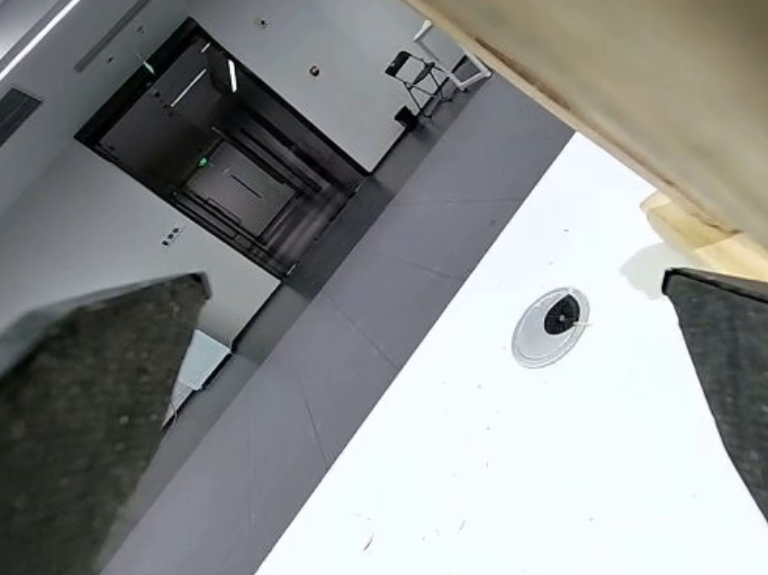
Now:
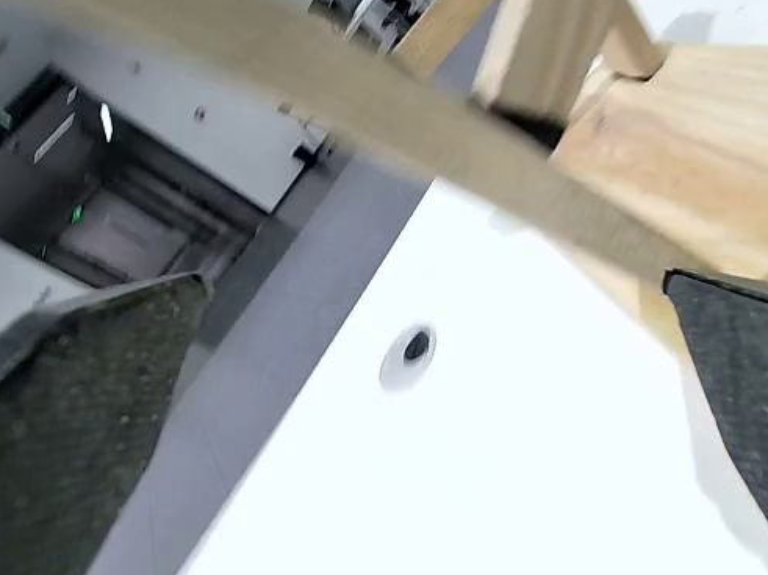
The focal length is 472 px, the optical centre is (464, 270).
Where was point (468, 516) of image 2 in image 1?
[649, 530]
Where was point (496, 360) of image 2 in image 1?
[676, 343]
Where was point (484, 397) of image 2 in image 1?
[660, 386]
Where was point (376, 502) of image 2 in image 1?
[513, 484]
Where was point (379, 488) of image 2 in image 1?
[516, 468]
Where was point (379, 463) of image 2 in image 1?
[514, 440]
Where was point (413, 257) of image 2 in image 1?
[544, 218]
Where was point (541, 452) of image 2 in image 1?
hidden
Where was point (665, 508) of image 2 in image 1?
out of view
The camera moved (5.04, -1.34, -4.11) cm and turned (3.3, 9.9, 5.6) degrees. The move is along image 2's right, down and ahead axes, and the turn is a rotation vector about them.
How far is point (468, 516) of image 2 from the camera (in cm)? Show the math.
In image 1: (649, 530)
Lens distortion: small
Without the rotation = (649, 530) rotated by (-3.3, -9.9, -5.6) degrees = (589, 536)
Shift in x = 589 - 468 = 121 px
Pixels from centre = 589 - 464 = 125 px
Depth = (focal length * move right - pixels from centre * move ahead) / shift = (472 * 5.04 - 125 * (-4.11)) / 121 = (2378.88 - (-513.75)) / 121 = 2892.63 / 121 = 23.9 cm
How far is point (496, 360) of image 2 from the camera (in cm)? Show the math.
In image 1: (676, 343)
Lens distortion: small
Without the rotation = (676, 343) rotated by (-3.3, -9.9, -5.6) degrees = (593, 350)
Shift in x = 593 - 496 = 97 px
Pixels from centre = 593 - 464 = 129 px
Depth = (focal length * move right - pixels from centre * move ahead) / shift = (472 * 5.04 - 129 * (-4.11)) / 97 = (2378.88 - (-530.19)) / 97 = 2909.07 / 97 = 30.0 cm
